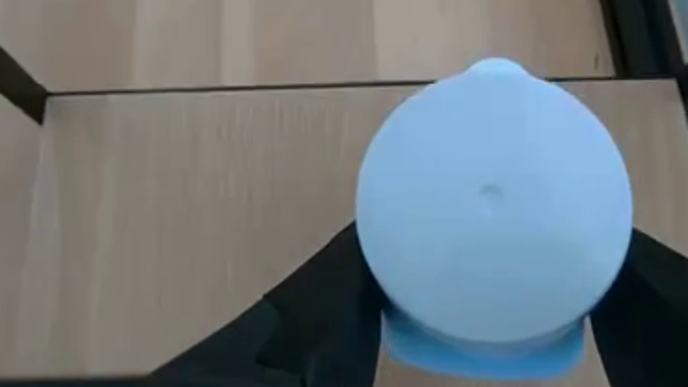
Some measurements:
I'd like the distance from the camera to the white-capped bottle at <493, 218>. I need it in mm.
81
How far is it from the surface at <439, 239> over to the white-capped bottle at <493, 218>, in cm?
0.8
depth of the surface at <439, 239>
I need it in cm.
8.2
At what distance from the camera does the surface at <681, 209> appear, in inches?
6.7
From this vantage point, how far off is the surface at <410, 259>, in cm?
8.2
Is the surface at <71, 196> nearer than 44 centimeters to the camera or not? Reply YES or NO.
YES
